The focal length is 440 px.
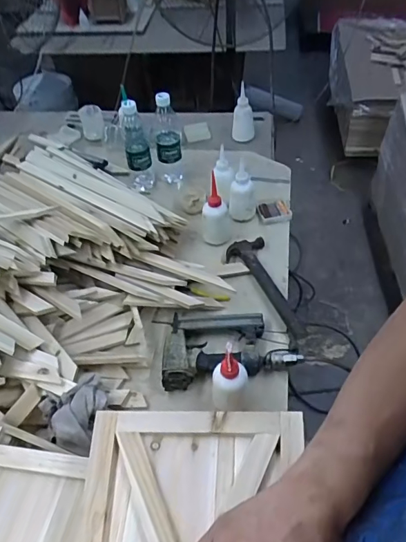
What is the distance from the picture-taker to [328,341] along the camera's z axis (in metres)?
1.56

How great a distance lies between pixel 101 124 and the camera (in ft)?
4.44

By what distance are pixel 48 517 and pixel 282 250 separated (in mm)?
648

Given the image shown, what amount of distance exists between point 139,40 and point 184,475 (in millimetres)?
2361

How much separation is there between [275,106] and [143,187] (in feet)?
6.04

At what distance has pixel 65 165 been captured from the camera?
1046mm

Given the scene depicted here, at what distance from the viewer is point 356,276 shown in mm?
1737

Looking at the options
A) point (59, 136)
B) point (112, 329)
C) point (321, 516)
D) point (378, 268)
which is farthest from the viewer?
point (378, 268)

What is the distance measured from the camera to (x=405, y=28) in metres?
2.40

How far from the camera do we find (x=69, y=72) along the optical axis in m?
2.53

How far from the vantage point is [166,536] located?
0.46 metres

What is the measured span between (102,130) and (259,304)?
0.80 m

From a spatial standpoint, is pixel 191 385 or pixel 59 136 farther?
pixel 59 136

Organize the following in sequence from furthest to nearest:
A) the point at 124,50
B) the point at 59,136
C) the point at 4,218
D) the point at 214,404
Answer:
the point at 124,50 → the point at 59,136 → the point at 4,218 → the point at 214,404

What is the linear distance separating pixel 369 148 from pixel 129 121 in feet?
4.90

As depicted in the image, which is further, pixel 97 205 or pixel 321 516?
pixel 97 205

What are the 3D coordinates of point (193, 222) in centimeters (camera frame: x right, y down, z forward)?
(-2.2, -11.5, 105.9)

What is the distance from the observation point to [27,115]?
59.47 inches

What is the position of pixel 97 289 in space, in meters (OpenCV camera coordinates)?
(-0.205, 0.035, 0.854)

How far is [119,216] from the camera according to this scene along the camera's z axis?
0.94m

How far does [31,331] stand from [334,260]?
4.308ft

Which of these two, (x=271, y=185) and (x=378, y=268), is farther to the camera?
(x=378, y=268)

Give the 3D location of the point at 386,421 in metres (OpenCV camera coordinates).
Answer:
(0.151, 0.124, 0.362)
